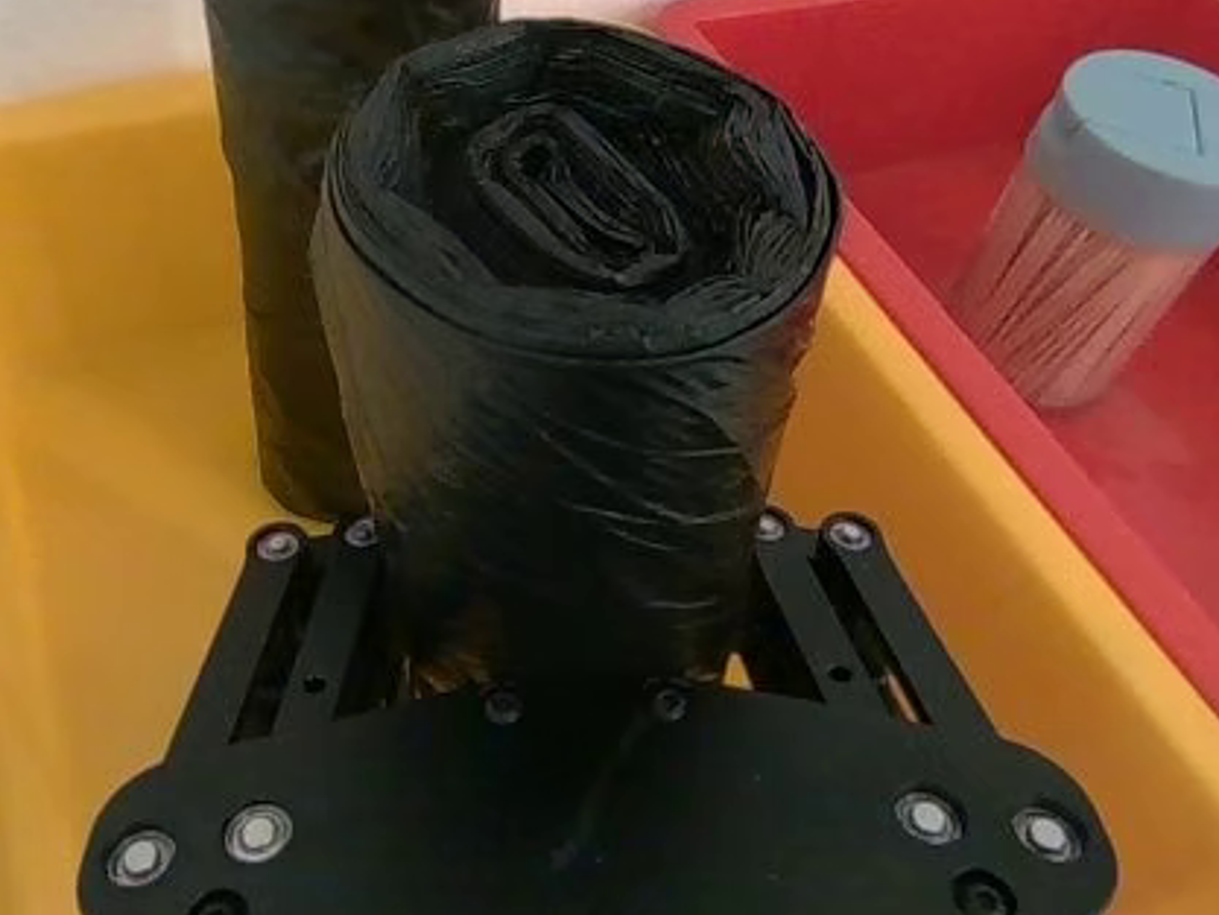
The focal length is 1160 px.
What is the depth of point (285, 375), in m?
0.235
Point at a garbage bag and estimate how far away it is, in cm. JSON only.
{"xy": [568, 545], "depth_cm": 11.0}
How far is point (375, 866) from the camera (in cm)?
9.9
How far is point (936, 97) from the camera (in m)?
0.359
